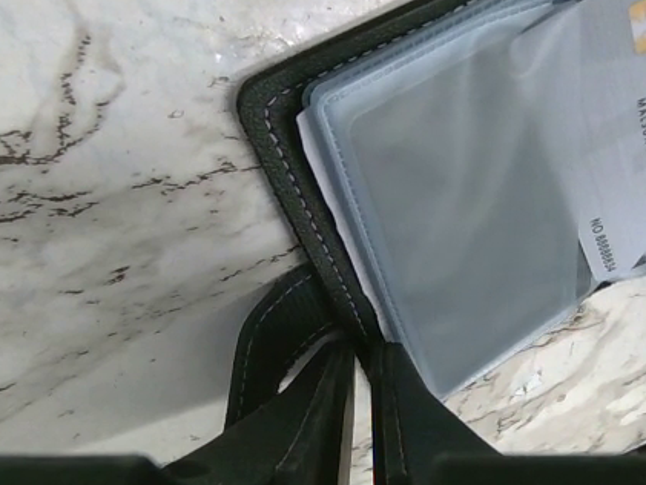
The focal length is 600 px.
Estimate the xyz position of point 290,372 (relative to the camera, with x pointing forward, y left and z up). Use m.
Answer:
(0.137, 0.007, -0.030)

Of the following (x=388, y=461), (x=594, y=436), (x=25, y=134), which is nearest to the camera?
(x=388, y=461)

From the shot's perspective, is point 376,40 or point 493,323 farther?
point 493,323

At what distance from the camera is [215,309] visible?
129 mm

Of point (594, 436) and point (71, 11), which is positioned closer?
point (71, 11)

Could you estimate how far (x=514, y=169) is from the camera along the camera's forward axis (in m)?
0.123

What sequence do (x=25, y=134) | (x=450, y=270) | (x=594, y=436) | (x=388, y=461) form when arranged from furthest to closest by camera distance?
(x=594, y=436)
(x=450, y=270)
(x=25, y=134)
(x=388, y=461)

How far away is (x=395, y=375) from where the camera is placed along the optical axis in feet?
0.369

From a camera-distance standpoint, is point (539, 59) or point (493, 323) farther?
point (493, 323)

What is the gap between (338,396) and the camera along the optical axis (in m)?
0.121

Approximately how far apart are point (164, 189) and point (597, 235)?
0.100 m

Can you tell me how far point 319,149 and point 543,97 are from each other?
0.148 feet

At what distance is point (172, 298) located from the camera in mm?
124

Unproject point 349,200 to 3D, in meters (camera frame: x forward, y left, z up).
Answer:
(0.115, -0.005, 0.008)

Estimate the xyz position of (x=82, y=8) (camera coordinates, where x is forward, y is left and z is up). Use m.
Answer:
(0.091, 0.034, 0.033)

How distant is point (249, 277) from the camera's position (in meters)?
0.128

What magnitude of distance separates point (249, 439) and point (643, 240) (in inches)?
4.49

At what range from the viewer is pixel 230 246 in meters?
0.122

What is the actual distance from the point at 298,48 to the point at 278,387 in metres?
0.073

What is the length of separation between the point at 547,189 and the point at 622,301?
83mm

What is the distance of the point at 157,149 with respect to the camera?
0.106 metres

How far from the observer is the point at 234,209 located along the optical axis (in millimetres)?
117

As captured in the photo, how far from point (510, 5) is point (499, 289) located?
6.4cm
